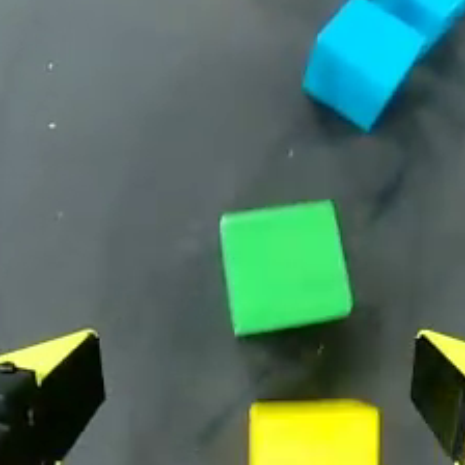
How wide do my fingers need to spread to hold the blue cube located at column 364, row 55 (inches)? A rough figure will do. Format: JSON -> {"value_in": 1}
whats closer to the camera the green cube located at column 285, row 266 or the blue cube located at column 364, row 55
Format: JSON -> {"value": "green cube"}
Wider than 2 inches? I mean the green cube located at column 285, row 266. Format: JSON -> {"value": false}
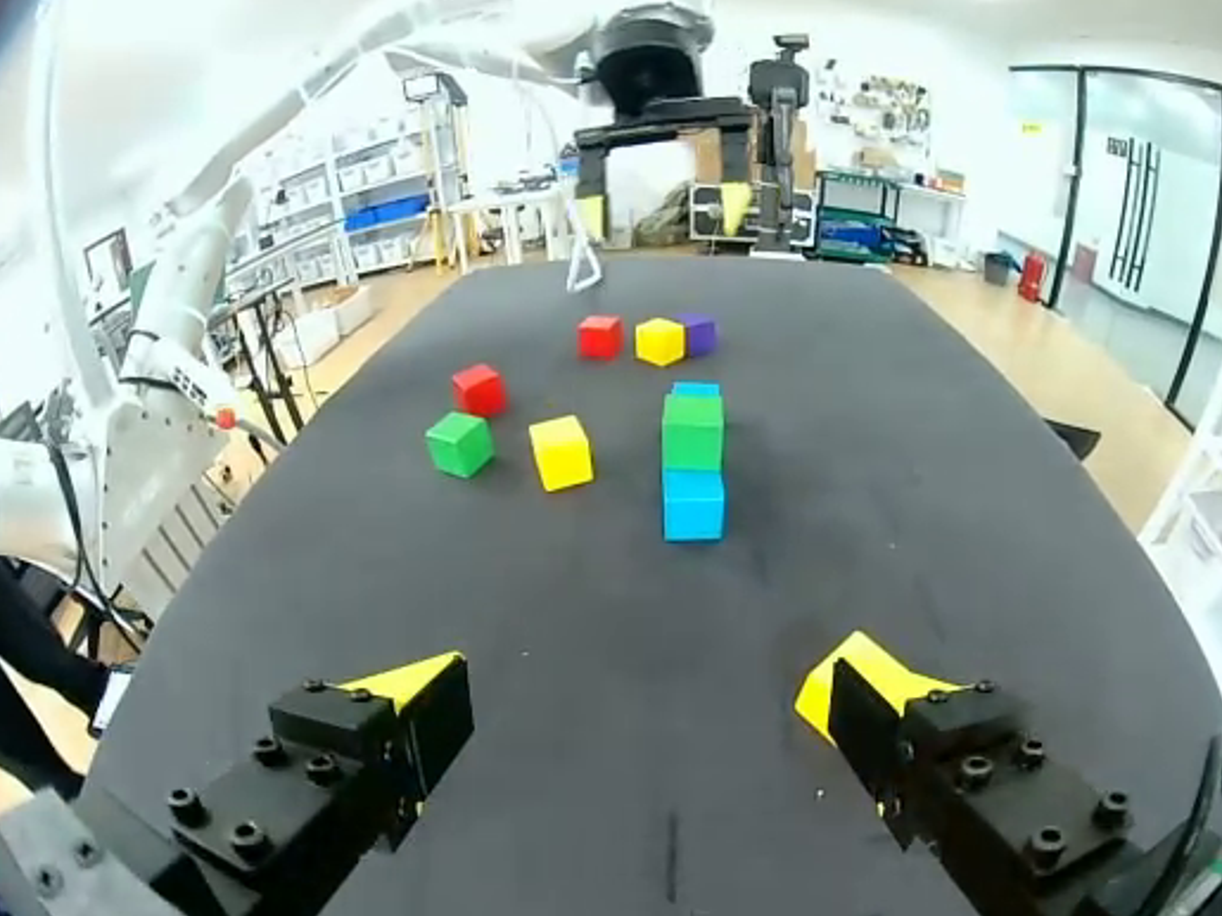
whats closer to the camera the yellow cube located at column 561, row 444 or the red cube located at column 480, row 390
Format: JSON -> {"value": "yellow cube"}
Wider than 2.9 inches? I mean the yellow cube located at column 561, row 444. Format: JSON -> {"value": false}
